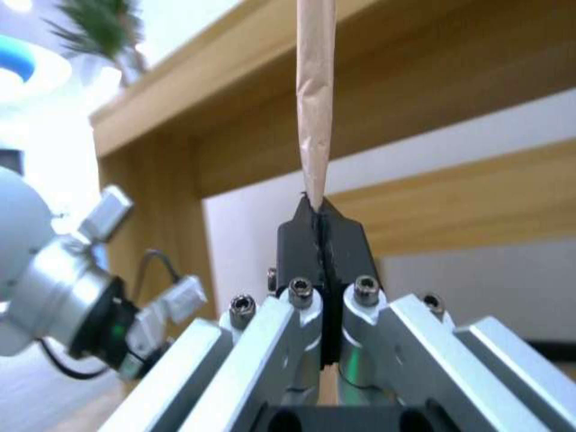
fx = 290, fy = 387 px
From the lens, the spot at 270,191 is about 128.9 centimetres away.
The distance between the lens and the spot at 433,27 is 62.6 centimetres.
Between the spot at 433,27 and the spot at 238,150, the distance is 63.5 centimetres.
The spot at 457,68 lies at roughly 64.1 centimetres from the camera.
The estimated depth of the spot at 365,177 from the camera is 111.9 centimetres.
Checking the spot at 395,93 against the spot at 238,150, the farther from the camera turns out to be the spot at 238,150.
